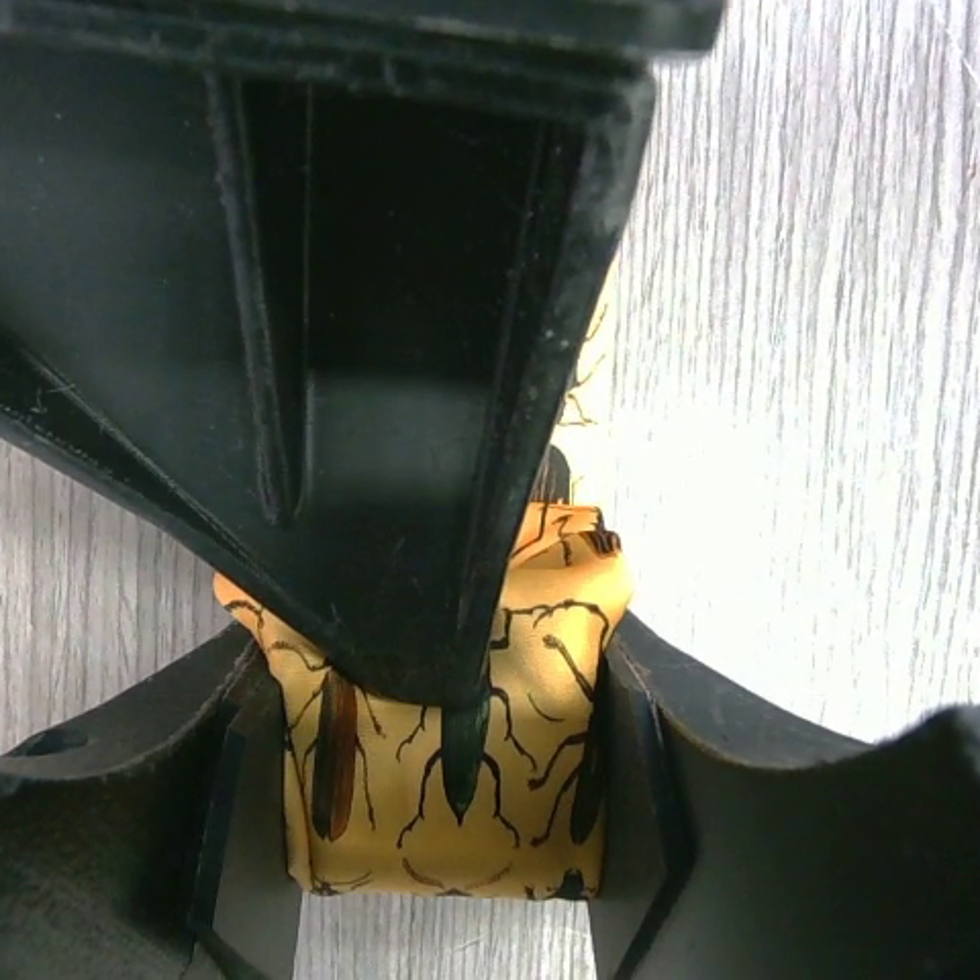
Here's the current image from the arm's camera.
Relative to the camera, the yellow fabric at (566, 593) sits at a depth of 105 millimeters.
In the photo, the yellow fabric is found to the right of the gripper.
